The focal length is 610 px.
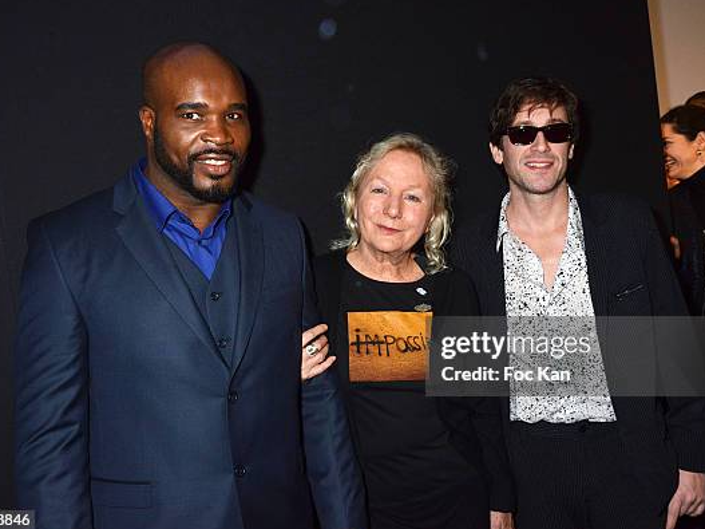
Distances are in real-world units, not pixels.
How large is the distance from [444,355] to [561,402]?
1.49 ft

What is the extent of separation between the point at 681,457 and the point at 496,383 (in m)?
0.73

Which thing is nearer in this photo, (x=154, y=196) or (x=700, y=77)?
(x=154, y=196)

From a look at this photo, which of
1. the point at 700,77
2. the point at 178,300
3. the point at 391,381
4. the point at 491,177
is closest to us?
the point at 178,300

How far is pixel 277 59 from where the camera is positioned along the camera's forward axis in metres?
2.52

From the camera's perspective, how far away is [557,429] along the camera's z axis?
2.25 meters

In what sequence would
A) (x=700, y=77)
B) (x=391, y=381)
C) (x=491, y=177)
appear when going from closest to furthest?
1. (x=391, y=381)
2. (x=491, y=177)
3. (x=700, y=77)

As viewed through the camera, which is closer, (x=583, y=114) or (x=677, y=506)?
(x=677, y=506)

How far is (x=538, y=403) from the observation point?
2.26 m

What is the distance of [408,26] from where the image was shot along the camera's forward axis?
9.10ft

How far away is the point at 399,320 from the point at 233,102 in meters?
0.98

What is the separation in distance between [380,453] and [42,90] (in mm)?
1724

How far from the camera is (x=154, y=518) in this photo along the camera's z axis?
1.58 meters

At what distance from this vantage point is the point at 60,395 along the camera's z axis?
1.49 m

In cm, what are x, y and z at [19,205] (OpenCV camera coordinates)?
(-115, -20, 210)

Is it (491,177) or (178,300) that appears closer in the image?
(178,300)

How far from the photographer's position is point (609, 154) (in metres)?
3.18

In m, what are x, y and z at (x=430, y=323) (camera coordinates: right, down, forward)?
(0.29, 0.22, 2.27)

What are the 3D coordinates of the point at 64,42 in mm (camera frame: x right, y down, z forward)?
(-1012, -781, 2152)

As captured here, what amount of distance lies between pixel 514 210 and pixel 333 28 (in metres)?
1.09

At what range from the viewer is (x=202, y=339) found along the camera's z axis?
5.21ft

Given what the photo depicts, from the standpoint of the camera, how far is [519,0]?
2.99m

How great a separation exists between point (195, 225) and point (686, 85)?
5.99 metres
